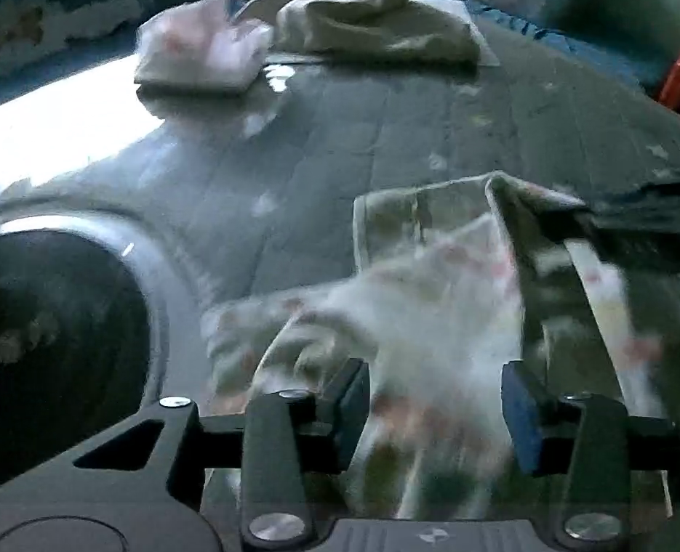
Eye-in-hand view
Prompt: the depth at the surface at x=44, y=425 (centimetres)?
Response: 24.1 centimetres.

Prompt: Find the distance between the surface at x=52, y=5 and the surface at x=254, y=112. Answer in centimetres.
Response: 143.1 centimetres.

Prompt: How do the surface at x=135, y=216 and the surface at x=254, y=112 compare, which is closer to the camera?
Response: The surface at x=135, y=216.

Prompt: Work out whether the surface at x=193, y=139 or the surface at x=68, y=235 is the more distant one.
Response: The surface at x=193, y=139.

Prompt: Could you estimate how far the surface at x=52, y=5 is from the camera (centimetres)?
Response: 136.4 centimetres.

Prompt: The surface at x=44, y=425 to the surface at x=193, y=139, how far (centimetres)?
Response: 25.1 centimetres.

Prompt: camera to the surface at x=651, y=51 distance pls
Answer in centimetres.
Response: 133.8 centimetres.

